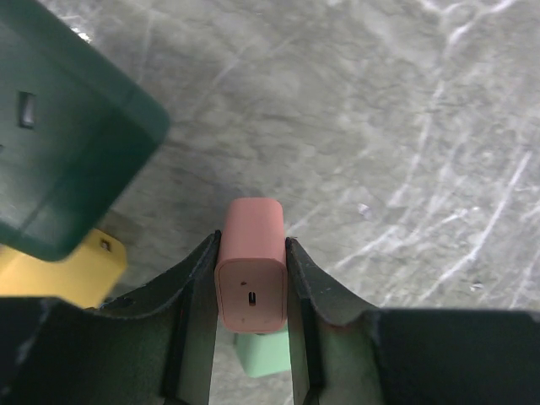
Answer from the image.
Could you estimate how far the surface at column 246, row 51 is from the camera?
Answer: 14.9 centimeters
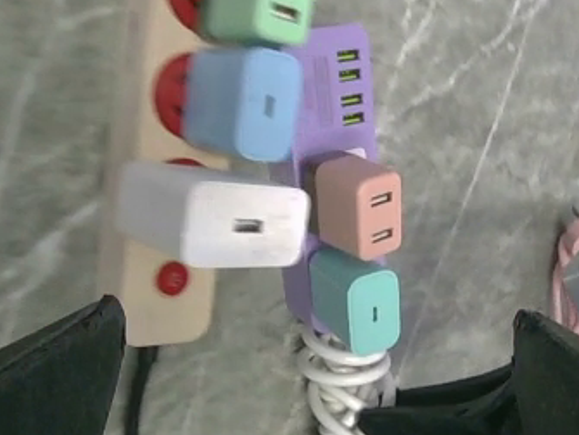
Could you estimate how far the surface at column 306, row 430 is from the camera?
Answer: 41.3 centimeters
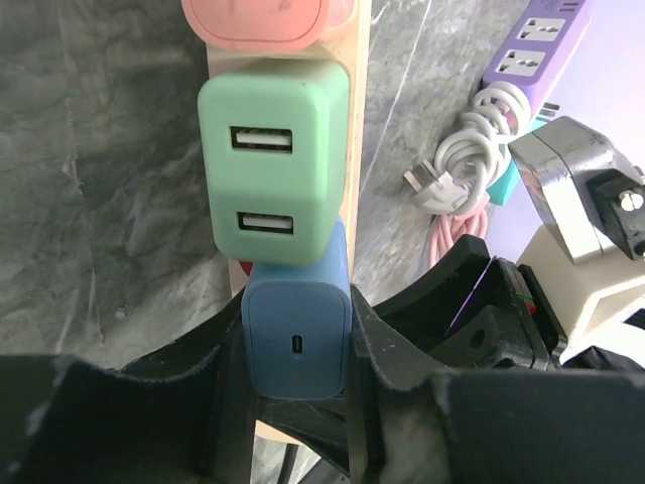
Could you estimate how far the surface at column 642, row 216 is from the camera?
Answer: 11.1 centimeters
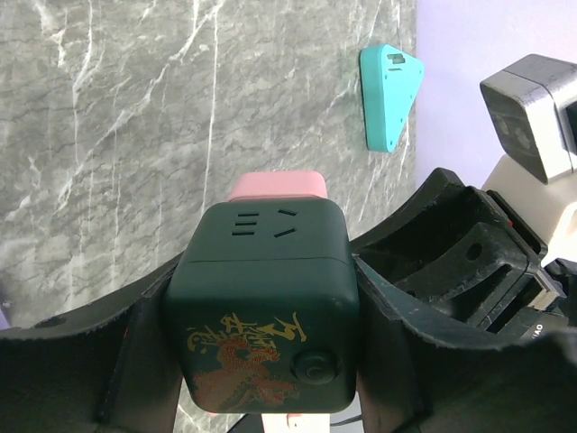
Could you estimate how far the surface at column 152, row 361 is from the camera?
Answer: 9.7 centimeters
